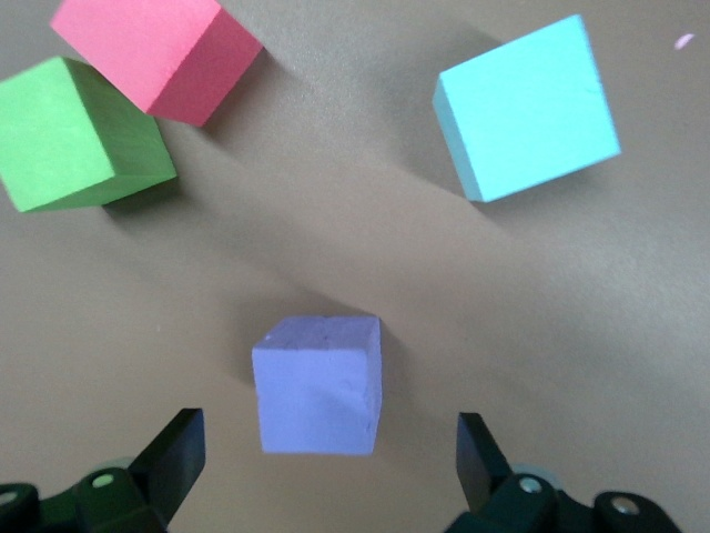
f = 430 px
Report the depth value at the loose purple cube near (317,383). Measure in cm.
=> roughly 22.0 centimeters
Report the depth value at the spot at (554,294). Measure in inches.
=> roughly 10.1 inches
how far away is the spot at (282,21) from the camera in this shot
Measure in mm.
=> roughly 242 millimeters
